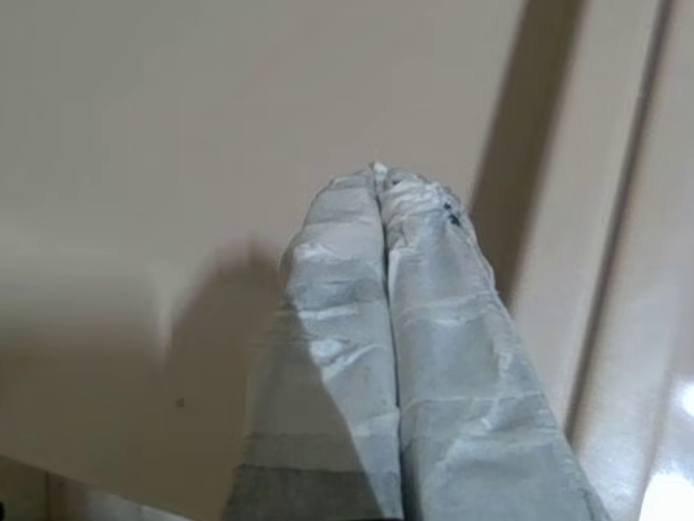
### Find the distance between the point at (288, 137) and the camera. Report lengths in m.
0.193 m.

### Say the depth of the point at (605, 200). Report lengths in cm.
18.3 cm.

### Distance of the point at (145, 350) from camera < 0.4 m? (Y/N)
Y.

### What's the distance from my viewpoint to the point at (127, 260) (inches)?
7.4 in.

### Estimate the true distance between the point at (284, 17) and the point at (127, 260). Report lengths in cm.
6.9 cm.

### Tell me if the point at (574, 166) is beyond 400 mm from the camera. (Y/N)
N.

